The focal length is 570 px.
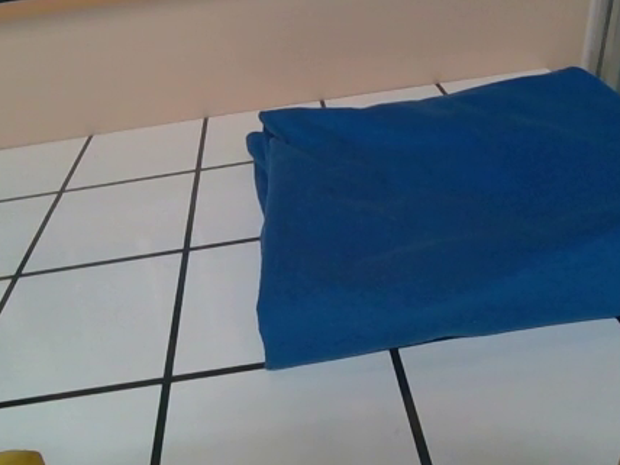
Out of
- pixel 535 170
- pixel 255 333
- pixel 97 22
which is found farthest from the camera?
pixel 97 22

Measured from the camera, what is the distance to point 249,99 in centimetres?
48.9

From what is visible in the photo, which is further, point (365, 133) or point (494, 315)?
point (365, 133)

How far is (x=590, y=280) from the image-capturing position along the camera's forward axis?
0.23 m

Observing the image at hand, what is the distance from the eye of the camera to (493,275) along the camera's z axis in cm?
23.8

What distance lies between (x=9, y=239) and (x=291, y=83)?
0.25m

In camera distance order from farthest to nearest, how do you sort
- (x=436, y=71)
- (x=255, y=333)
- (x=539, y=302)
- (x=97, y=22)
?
(x=436, y=71), (x=97, y=22), (x=255, y=333), (x=539, y=302)

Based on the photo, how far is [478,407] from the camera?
0.705ft

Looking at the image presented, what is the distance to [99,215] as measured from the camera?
14.89 inches

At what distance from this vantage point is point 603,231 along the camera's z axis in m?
0.25

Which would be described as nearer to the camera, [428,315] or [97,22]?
[428,315]

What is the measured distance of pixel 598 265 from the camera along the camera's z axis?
9.29 inches

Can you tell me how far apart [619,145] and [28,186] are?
15.54 inches

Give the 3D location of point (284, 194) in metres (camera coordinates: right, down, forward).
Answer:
(-0.014, -0.020, 0.314)

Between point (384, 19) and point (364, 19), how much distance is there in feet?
0.05

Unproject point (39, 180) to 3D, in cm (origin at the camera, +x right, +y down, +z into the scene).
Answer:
(-20.3, -3.9, 43.4)

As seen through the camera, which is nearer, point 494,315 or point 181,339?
point 494,315

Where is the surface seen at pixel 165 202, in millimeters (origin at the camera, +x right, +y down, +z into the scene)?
(-95, -20, 380)

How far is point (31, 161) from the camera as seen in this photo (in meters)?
0.46

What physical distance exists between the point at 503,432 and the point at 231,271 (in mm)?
162

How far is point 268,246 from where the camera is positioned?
0.903ft

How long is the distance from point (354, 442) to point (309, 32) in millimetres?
350

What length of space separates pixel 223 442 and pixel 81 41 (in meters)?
0.36
